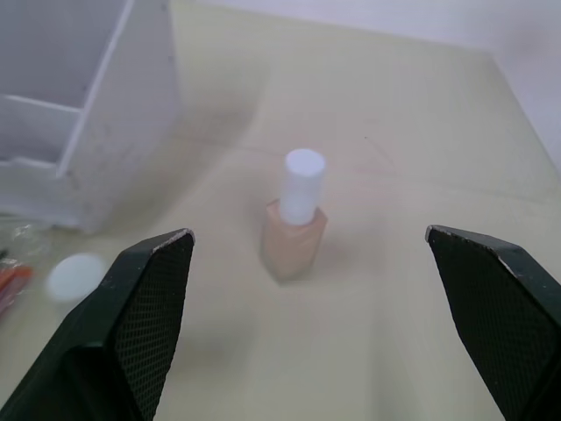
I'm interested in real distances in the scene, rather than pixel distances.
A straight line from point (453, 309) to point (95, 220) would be 26.6 centimeters long.
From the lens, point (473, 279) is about 7.9 centimeters away.
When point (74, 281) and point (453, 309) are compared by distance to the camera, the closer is point (453, 309).
